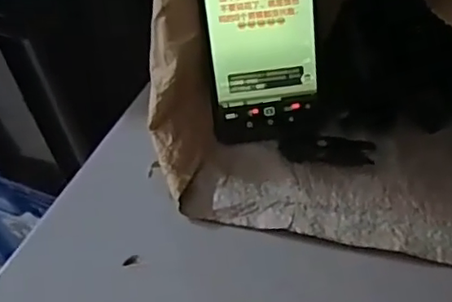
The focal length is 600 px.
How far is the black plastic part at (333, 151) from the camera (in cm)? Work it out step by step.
Edge pixels: (278, 142), (375, 150)
Physical size ≈ 6.9 cm
Size in the image = √((375 − 278)² + (150 − 142)²) = 97 px
Depth = focal length × physical size / size in the image = 600 × 6.9 / 97 = 42.7 cm
